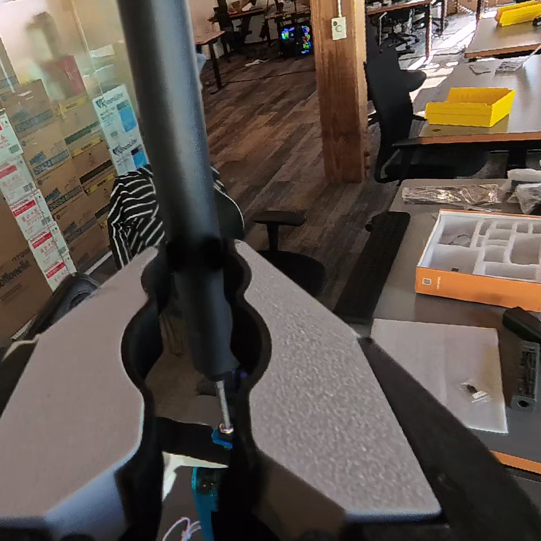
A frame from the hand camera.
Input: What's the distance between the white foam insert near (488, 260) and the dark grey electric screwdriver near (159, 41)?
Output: 1.36 meters
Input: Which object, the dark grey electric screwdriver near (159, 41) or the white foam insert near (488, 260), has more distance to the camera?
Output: the white foam insert
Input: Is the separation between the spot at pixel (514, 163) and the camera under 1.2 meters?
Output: no
